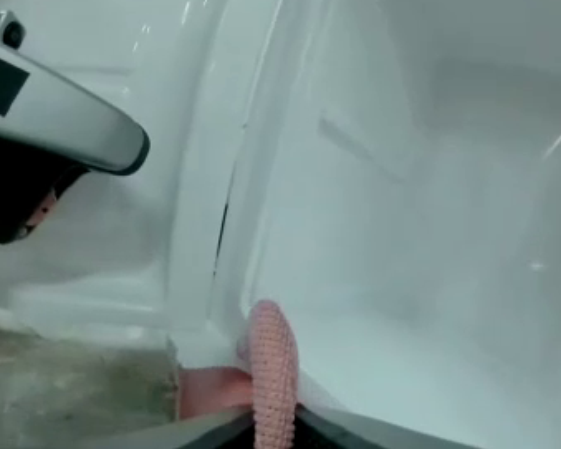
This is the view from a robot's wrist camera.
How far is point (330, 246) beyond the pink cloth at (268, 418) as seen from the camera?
Approx. 12.8 cm
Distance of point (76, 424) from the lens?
Approx. 10.4 cm
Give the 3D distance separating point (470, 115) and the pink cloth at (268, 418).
Approx. 29.2 cm
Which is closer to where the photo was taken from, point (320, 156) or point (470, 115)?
Point (320, 156)
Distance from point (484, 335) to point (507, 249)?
Approx. 8.2 cm
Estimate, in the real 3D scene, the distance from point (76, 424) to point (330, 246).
Approx. 23.1 cm
